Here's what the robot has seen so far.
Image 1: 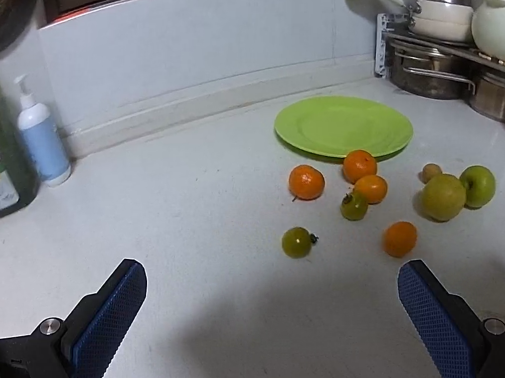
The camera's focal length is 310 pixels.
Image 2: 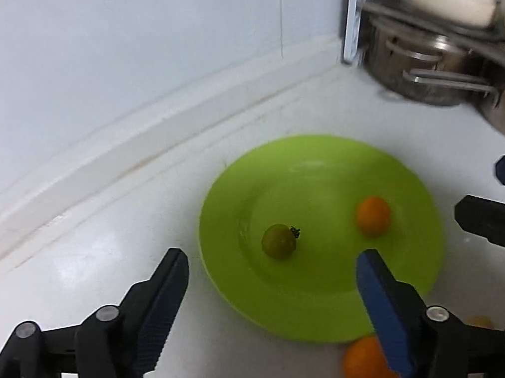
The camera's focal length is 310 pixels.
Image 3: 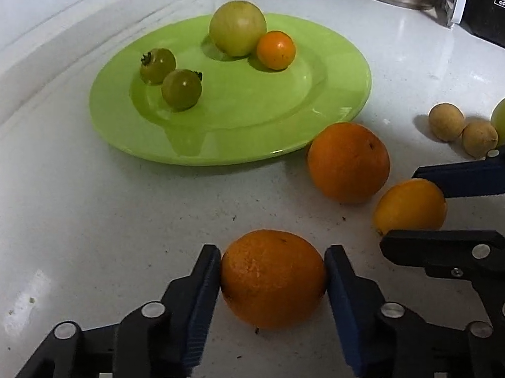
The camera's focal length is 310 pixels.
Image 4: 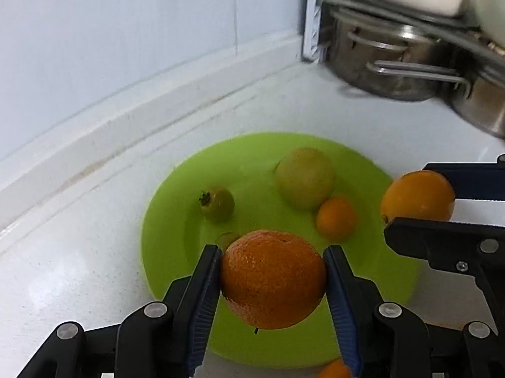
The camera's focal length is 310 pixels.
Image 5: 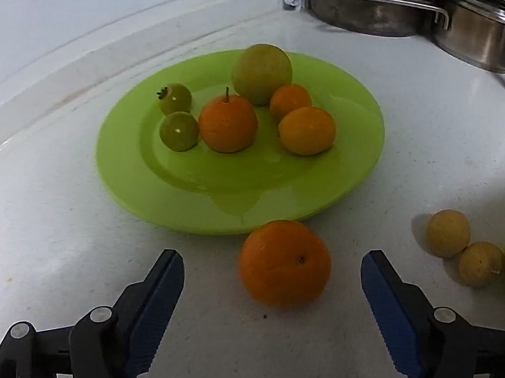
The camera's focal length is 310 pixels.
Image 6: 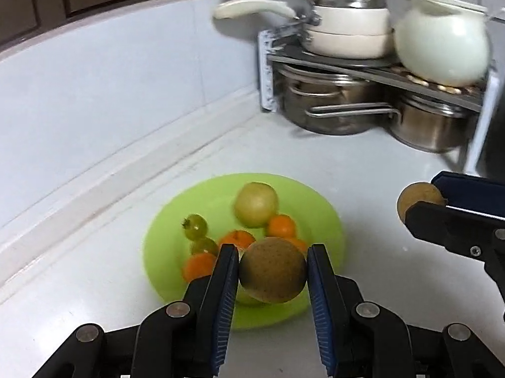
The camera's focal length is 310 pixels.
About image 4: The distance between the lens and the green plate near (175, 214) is 23.8cm.
